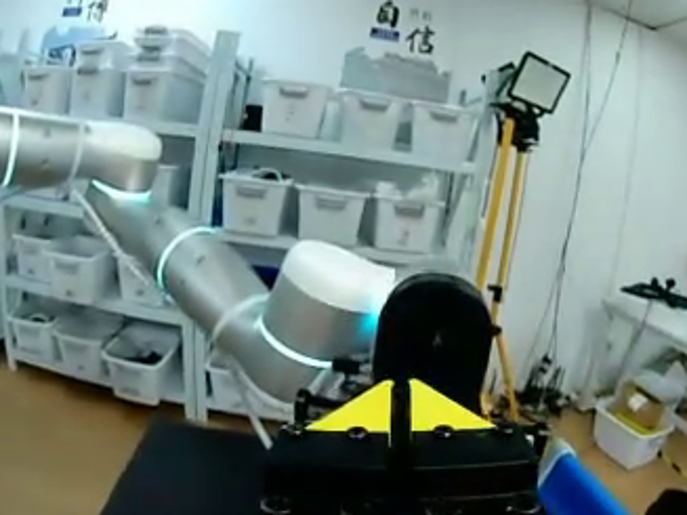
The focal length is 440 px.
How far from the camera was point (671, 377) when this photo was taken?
2215mm

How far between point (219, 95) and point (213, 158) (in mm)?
268

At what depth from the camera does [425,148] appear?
6.023 ft

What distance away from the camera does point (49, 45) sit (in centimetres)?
209.2

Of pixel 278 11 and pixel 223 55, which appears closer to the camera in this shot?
pixel 223 55

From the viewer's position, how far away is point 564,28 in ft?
7.281

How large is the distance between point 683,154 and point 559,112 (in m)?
1.132

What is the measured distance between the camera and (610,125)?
2348 mm

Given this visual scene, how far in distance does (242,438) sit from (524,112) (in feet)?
5.106

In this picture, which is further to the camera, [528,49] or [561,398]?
[561,398]

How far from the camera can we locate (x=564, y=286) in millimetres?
2512

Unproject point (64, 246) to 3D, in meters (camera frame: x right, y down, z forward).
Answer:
(-1.348, -0.023, 1.823)

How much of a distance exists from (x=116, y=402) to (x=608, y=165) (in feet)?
10.342

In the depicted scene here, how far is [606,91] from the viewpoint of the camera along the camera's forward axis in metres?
2.299

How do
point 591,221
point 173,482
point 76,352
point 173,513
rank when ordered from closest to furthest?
point 173,513 < point 173,482 < point 76,352 < point 591,221

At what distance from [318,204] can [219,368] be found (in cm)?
88.1

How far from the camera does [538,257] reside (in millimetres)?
2459

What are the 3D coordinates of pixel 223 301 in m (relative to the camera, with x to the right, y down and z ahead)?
(-0.130, 0.048, 0.466)

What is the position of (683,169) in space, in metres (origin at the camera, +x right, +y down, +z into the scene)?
(2.395, -0.596, 2.420)

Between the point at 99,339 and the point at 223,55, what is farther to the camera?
the point at 99,339

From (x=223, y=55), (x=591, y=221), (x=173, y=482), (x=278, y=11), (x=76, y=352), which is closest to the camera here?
(x=173, y=482)

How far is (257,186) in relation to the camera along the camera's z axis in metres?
1.737

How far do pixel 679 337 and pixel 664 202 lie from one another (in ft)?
4.248
